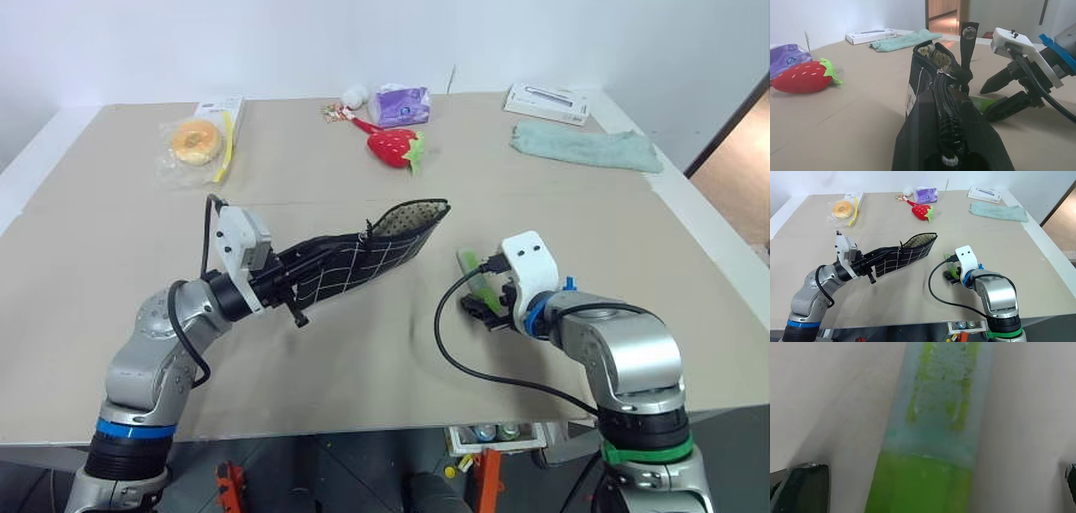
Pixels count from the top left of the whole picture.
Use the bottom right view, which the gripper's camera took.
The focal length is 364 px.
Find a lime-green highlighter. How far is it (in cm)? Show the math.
Position in the image: (935, 426)
Edges: (892, 405), (980, 426)
Span in the image = √((980 - 892)² + (426 - 405)²) = 90 px
True span ≈ 2.4 cm
Depth = focal length × true span / span in the image = 364 × 2.4 / 90 = 9.7 cm
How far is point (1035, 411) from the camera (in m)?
0.10
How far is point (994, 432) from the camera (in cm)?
9.8
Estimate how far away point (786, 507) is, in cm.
6.8
